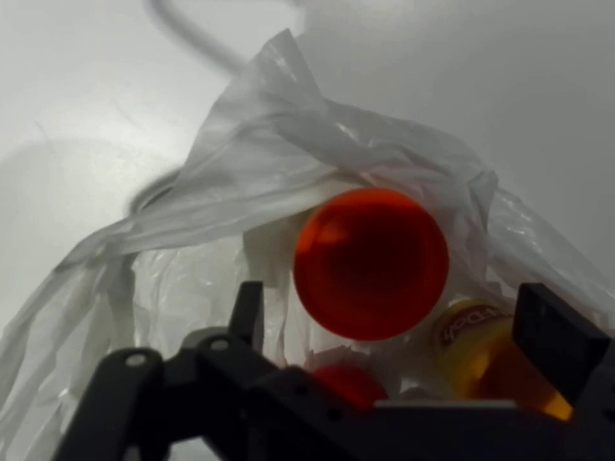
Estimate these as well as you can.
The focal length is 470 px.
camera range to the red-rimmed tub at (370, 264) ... 16.0 centimetres.
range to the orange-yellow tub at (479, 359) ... 17.4 centimetres.
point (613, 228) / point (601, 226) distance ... 0.6 centimetres.
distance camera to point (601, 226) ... 21.6 centimetres.
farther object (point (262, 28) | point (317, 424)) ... Point (262, 28).
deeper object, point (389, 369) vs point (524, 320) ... Point (389, 369).
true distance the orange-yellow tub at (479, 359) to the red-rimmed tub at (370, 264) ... 5.8 centimetres.
